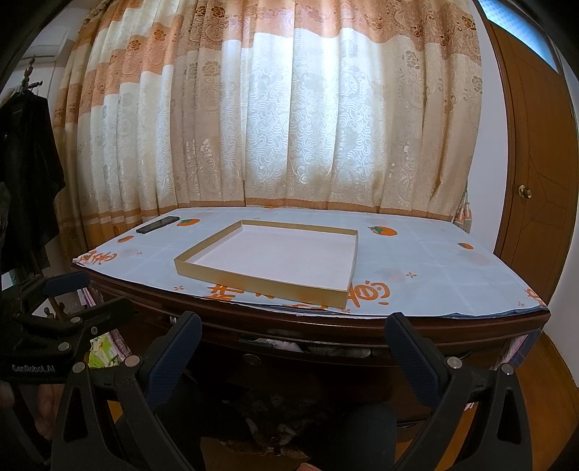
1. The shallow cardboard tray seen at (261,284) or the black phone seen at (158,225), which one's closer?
the shallow cardboard tray
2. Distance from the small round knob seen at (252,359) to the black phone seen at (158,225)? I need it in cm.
56.3 centimetres
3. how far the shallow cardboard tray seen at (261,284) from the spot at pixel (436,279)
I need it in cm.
30.2 centimetres
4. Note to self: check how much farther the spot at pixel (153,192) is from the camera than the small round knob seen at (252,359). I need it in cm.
52.8 centimetres
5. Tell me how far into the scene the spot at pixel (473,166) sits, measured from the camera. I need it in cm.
59.7 centimetres
